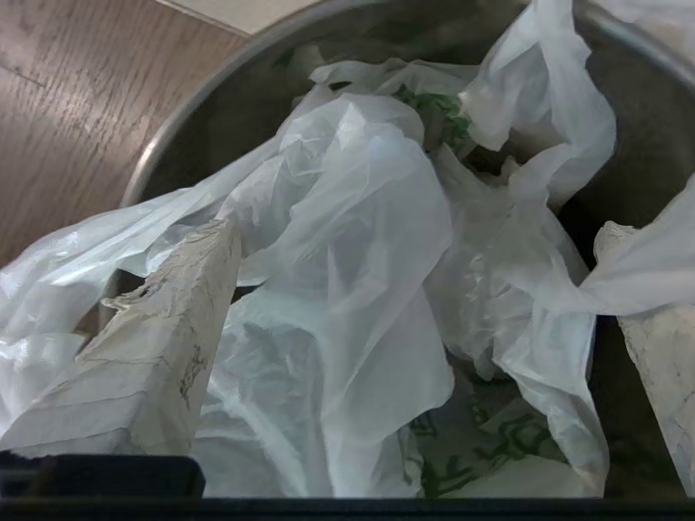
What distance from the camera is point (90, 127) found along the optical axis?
0.50 metres

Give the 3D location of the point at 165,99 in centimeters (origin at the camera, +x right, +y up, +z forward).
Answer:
(-18.0, 16.0, 47.6)

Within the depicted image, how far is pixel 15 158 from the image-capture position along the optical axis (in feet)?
1.71

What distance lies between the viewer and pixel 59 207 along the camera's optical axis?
51.0 cm

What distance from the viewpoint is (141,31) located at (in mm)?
480

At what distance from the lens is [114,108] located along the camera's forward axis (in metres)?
0.49

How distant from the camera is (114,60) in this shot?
48.9 cm

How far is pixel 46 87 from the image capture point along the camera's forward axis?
511 mm

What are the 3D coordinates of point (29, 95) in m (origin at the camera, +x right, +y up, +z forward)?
(-0.336, 0.174, 0.516)

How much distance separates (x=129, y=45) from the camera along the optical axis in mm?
484

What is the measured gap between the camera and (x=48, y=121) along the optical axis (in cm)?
51.1

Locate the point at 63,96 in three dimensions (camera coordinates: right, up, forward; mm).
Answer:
(-295, 171, 506)

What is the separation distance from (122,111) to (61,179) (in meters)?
0.10
